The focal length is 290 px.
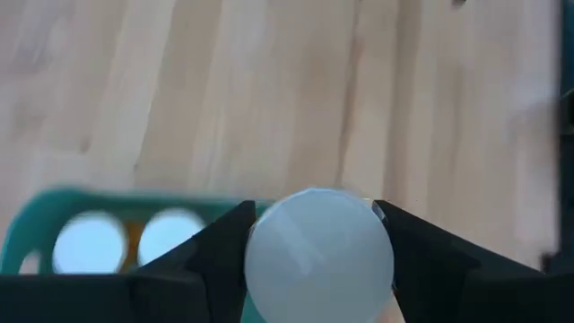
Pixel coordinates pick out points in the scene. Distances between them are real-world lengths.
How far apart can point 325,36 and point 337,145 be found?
11.8 cm

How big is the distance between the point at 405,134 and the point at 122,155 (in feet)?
0.901

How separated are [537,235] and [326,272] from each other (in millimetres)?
316

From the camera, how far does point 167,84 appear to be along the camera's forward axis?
0.281m

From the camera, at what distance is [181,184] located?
0.875 feet

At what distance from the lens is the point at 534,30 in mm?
329

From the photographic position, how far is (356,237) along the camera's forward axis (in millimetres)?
86

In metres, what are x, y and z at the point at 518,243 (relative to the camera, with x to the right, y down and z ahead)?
(0.228, 0.079, 0.285)

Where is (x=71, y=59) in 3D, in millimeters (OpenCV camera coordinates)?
(-211, -101, 277)

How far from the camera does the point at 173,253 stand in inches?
2.65

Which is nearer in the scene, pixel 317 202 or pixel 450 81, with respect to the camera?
pixel 317 202

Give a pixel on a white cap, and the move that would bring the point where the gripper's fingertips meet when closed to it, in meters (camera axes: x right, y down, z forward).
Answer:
(320,254), offset (-0.001, 0.007, -0.024)

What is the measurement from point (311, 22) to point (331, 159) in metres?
0.147

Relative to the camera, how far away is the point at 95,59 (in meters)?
0.280

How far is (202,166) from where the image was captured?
10.67 inches

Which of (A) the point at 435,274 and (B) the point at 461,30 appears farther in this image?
(B) the point at 461,30

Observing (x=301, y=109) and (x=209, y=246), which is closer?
(x=209, y=246)

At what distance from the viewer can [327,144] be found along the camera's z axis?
0.285 meters
